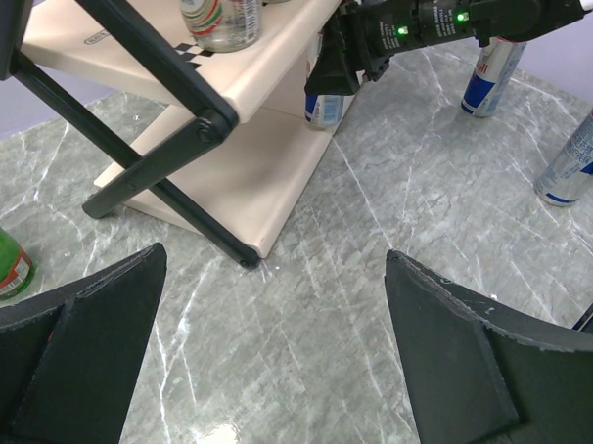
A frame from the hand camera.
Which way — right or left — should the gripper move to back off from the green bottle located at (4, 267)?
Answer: right
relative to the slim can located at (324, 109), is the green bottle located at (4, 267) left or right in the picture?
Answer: left
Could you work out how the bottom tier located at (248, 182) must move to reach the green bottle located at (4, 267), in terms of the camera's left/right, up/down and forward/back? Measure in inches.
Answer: 9.8 inches to the left, 3.8 inches down, 3.7 inches back
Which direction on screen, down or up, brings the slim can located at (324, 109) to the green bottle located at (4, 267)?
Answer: down
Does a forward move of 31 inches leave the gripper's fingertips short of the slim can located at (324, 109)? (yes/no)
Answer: no
